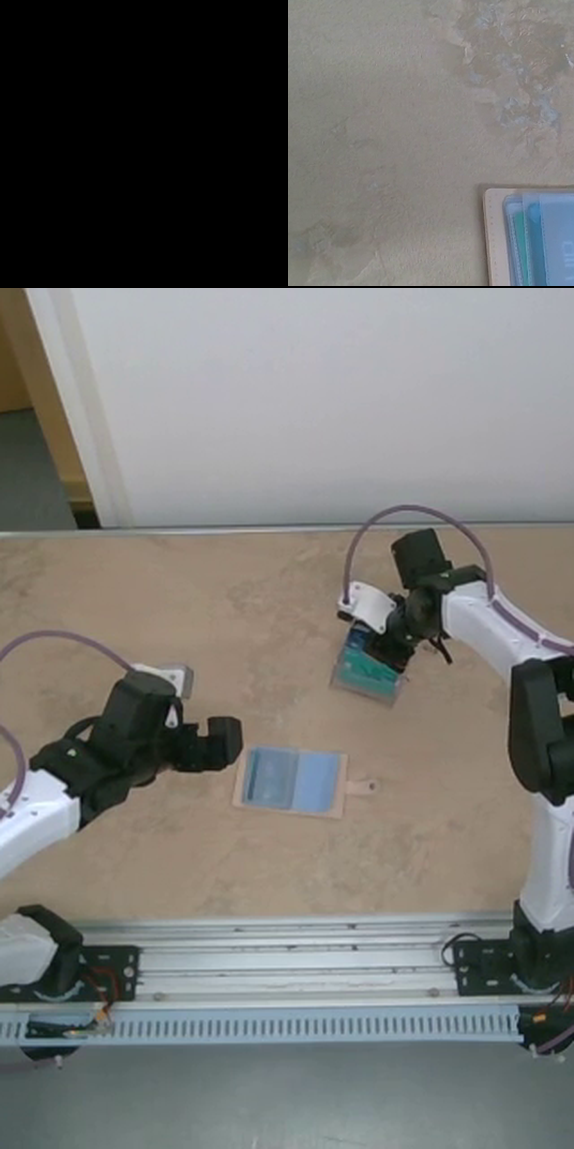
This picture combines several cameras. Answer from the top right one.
Give me the range from the camera to the surface at x=324, y=94.
1. 50 cm 2. 23 cm
=> 2
Has the surface at x=337, y=248 got more than 40 cm of space between it and the camera?
1. No 2. Yes
=> 1
Straight-line distance, the surface at x=517, y=126 to the surface at x=324, y=94?
1. 36 cm 2. 20 cm 3. 64 cm 4. 11 cm
=> 4
hey which is further back, the surface at x=373, y=11 or the surface at x=459, y=255
1. the surface at x=459, y=255 2. the surface at x=373, y=11
=> 2
Given 10 cm, is the surface at x=517, y=126 nearer the camera than that?
1. Yes 2. No
=> 2
